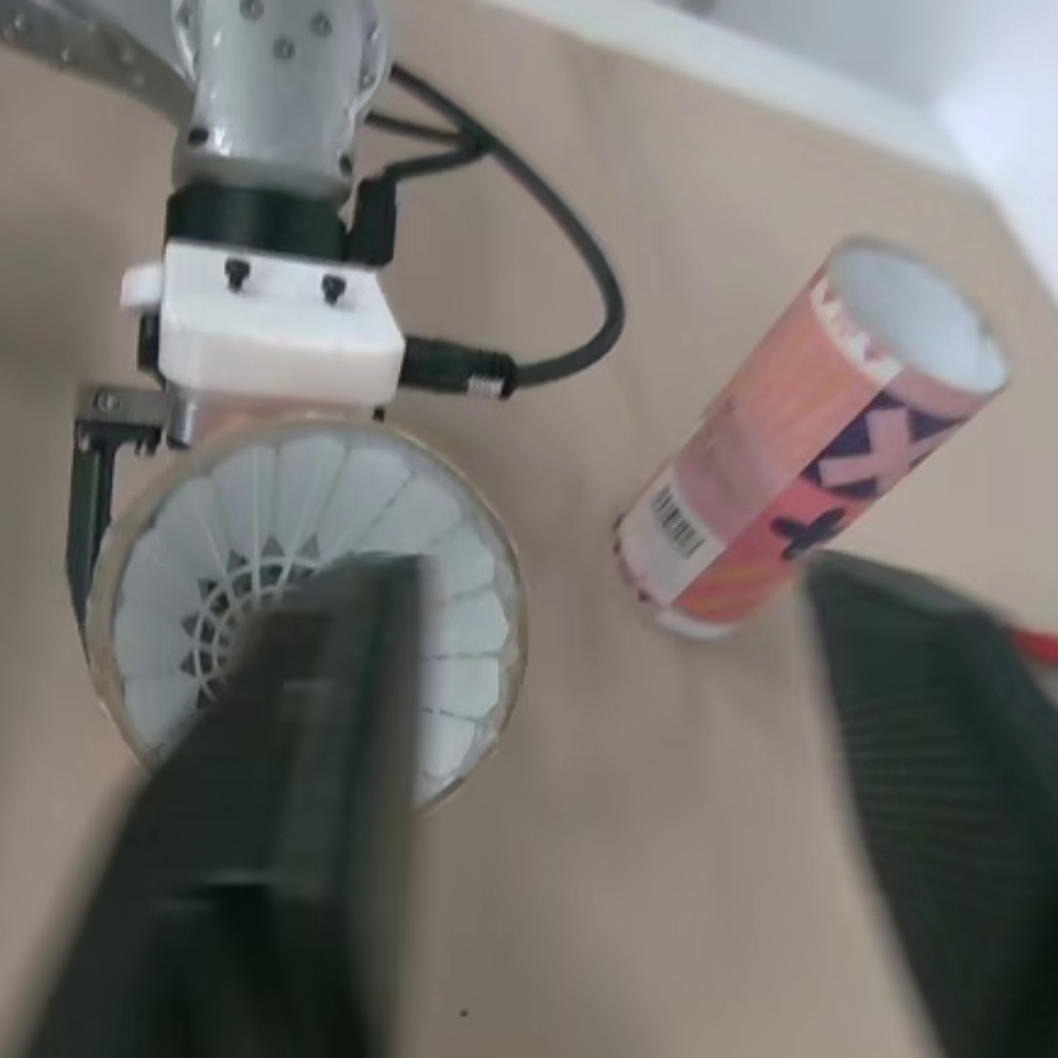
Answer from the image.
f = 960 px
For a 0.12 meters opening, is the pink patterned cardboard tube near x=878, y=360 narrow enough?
Yep.
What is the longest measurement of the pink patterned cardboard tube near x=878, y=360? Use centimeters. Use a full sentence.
The estimate for the length of the pink patterned cardboard tube near x=878, y=360 is 15.2 centimeters.
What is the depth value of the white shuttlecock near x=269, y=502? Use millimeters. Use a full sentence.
The camera sees the white shuttlecock near x=269, y=502 at a depth of 160 millimeters.
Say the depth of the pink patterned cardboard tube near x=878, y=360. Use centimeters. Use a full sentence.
The distance from the camera to the pink patterned cardboard tube near x=878, y=360 is 27.4 centimeters.
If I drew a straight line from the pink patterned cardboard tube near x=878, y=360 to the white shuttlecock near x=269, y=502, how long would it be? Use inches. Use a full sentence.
The actual distance between the pink patterned cardboard tube near x=878, y=360 and the white shuttlecock near x=269, y=502 is close to 7.4 inches.
